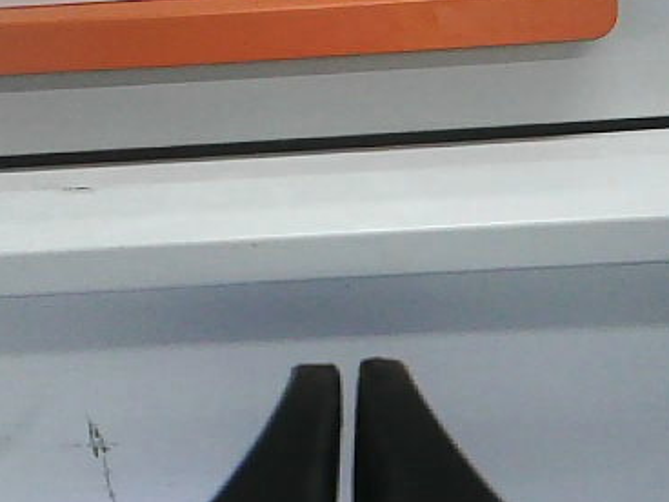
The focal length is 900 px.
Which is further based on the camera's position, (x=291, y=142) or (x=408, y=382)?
(x=291, y=142)

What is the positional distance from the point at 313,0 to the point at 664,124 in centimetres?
16.3

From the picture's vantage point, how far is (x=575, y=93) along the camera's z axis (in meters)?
0.380

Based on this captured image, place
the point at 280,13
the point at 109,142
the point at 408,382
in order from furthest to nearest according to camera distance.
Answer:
the point at 109,142 > the point at 280,13 > the point at 408,382

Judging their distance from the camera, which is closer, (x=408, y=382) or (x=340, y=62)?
(x=408, y=382)

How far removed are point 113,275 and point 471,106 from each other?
165 millimetres

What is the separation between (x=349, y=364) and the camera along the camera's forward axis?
32.6cm

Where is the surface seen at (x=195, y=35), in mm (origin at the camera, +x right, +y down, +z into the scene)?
(-54, -85, 349)

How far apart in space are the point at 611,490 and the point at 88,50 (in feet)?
0.959

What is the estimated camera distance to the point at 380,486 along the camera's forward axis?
8.6 cm

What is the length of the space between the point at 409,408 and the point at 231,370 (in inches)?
11.21

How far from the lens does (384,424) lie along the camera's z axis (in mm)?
97

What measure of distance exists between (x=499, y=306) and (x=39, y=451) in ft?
0.683

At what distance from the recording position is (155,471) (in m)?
0.404

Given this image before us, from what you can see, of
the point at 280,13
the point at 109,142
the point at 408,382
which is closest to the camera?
the point at 408,382

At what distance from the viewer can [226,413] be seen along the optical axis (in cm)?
39.0

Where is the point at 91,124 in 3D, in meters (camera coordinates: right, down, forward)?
(-0.104, -0.054, 0.385)

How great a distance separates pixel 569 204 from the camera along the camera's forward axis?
34.2 cm

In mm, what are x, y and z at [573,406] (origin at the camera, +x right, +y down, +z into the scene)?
(102, 66, 385)

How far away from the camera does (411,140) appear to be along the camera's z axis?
39.5 cm

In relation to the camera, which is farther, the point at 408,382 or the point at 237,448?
the point at 237,448

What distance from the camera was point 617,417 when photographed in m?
0.387

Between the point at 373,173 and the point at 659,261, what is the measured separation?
11.8 cm
